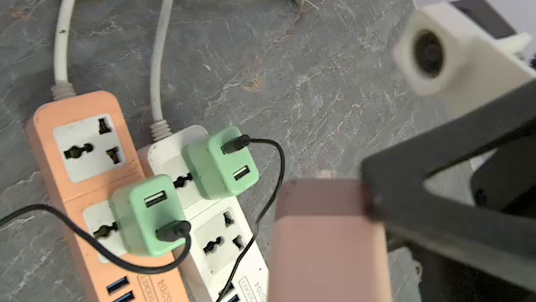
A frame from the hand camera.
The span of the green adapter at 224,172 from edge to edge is 4.4 centimetres.
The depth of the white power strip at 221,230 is 30.7 centimetres.
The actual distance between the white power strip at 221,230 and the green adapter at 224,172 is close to 6.2 centimetres.
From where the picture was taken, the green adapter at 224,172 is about 26.6 centimetres away.
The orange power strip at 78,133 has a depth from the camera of 25.6 centimetres.
